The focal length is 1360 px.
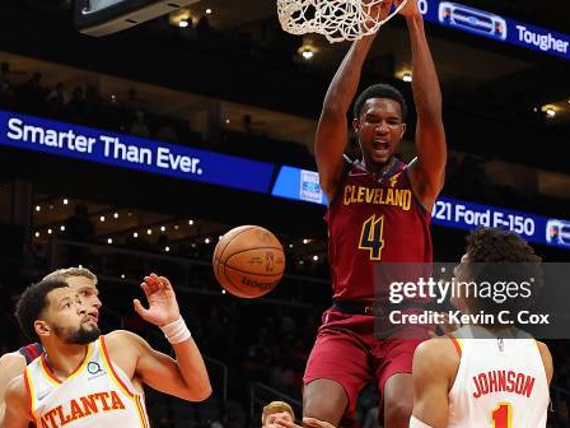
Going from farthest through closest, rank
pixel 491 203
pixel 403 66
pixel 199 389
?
pixel 403 66, pixel 491 203, pixel 199 389

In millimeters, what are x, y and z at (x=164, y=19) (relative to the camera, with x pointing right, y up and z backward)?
(-2169, 3501, -24532)

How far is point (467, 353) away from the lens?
4915 millimetres

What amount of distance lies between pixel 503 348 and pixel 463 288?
265 millimetres

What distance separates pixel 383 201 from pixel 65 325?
5.19ft

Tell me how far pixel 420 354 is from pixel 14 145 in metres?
16.6

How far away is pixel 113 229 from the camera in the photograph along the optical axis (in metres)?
29.4

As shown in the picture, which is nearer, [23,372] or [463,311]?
[463,311]

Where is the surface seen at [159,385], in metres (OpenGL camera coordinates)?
(-0.56, -0.76, -6.07)

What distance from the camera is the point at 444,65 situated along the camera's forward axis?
104 feet

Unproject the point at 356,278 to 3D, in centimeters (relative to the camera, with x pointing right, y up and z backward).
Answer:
(34, -30, -636)

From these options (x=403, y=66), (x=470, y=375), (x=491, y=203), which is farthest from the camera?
(x=403, y=66)

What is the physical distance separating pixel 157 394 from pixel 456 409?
14277mm

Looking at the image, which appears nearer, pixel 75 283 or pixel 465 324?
pixel 465 324

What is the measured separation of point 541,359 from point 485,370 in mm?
281

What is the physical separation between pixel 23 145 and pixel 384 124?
1514 centimetres

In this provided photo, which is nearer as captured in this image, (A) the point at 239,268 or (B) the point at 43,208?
(A) the point at 239,268

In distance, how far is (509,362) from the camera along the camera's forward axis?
4.94 metres

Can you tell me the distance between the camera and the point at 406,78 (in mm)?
29967

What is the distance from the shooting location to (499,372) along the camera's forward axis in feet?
16.1

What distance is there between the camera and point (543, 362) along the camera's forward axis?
5.07 meters

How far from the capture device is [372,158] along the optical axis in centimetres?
643

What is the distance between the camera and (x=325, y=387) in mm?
6080
